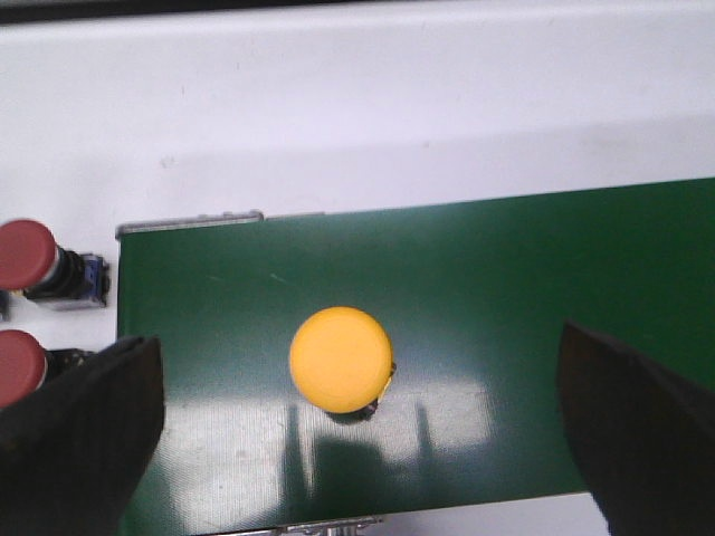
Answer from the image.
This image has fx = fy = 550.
please estimate depth for the yellow button at (341, 360)
Roughly is fine. -> It's 186 millimetres away.
teleop here, will the yellow button at (341, 360) fit between the pads at 20 millimetres open? -> no
